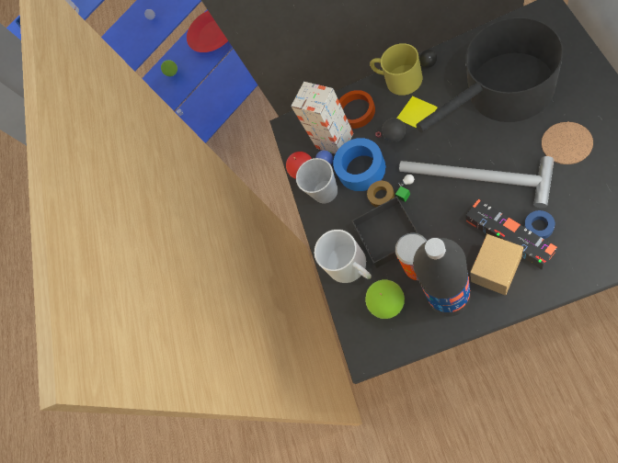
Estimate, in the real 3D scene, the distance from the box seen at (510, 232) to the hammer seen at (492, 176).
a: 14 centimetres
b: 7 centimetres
a

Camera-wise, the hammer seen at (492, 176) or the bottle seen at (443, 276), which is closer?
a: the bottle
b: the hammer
a

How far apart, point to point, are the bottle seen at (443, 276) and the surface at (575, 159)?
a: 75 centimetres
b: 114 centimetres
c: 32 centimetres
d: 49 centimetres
d

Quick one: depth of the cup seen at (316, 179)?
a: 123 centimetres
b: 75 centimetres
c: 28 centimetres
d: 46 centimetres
a

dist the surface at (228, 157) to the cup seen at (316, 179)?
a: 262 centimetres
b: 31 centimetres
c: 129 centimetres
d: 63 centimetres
c

